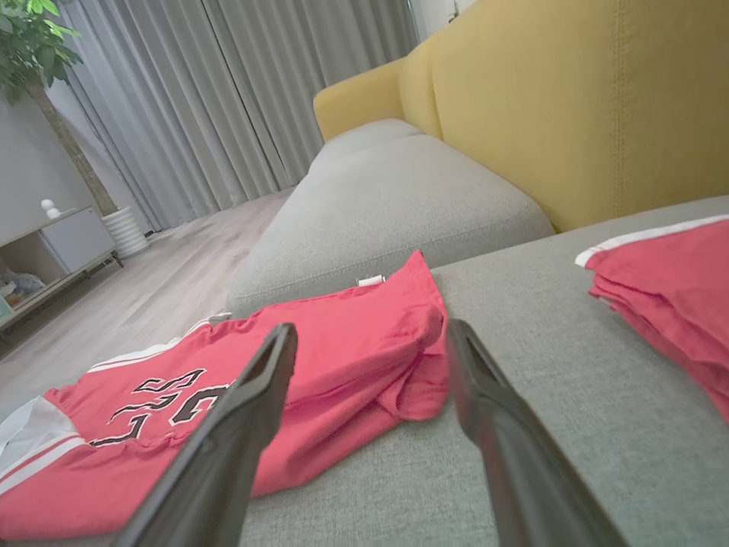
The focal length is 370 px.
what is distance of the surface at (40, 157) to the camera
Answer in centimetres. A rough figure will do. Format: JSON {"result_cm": 275}
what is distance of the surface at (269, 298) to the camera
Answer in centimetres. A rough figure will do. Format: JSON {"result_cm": 59}
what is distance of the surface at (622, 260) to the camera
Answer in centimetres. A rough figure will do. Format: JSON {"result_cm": 22}
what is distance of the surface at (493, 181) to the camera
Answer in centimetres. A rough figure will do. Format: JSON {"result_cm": 67}
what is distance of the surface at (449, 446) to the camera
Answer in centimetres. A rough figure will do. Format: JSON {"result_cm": 18}
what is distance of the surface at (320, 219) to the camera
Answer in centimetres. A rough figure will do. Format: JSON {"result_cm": 73}
